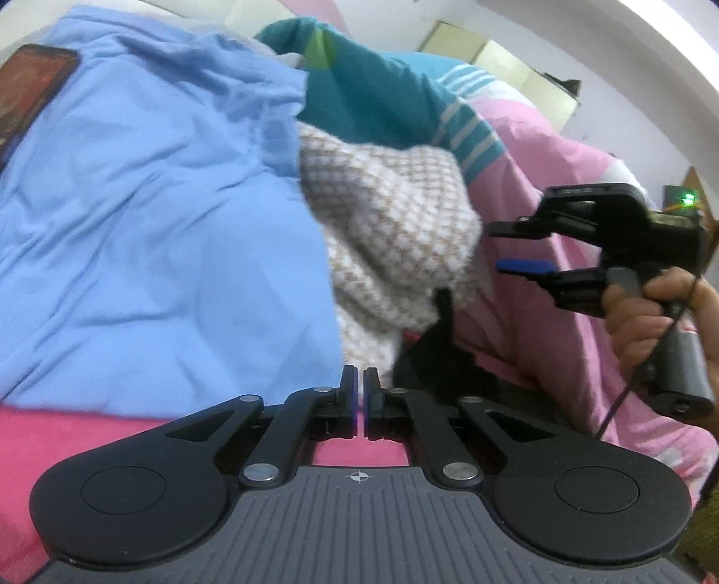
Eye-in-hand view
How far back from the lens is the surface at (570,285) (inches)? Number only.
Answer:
8.4
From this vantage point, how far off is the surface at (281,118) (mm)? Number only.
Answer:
221
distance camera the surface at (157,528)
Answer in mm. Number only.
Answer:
39
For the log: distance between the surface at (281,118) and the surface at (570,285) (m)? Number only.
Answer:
0.243
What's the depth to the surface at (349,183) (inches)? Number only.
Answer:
8.7
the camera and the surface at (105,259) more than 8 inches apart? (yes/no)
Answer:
no
